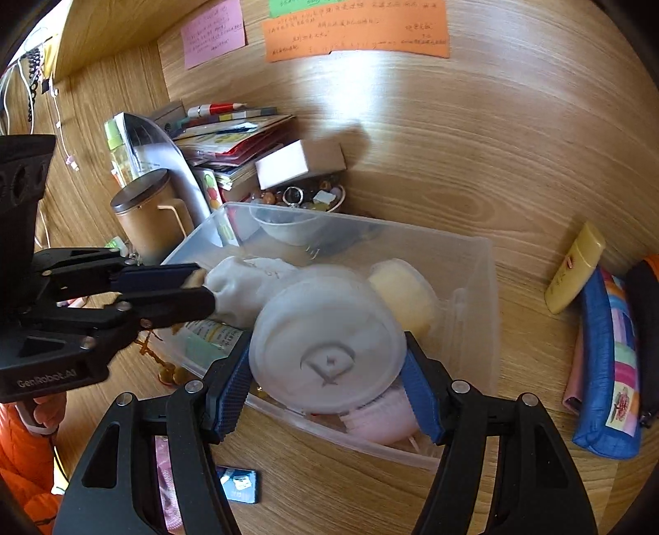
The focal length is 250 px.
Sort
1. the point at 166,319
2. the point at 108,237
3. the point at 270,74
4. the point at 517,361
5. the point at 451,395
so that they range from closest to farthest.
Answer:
the point at 451,395
the point at 166,319
the point at 517,361
the point at 270,74
the point at 108,237

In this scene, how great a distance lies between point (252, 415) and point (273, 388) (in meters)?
0.097

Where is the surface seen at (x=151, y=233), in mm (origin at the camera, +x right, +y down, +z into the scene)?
(-210, -49, 254)

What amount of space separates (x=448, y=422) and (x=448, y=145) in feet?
0.773

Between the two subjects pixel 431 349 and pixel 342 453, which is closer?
pixel 342 453

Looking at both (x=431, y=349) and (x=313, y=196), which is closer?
(x=431, y=349)

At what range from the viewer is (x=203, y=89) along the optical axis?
0.290 metres

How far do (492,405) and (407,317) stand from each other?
89 millimetres

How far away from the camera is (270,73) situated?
235 millimetres

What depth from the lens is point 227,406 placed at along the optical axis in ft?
0.237

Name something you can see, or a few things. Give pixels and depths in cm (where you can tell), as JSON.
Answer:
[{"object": "yellow cup", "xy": [406, 292], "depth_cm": 15.3}, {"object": "round white lid", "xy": [325, 345], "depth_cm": 9.8}, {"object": "clear bin", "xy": [473, 268]}]

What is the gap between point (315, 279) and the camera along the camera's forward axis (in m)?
0.098

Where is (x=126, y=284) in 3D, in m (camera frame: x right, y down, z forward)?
(-0.114, 0.006, 0.113)

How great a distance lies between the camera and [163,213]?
254 millimetres

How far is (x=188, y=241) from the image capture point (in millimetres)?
211

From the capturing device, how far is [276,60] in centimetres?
21.6

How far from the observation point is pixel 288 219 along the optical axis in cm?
23.4

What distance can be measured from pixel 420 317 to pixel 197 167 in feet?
0.877
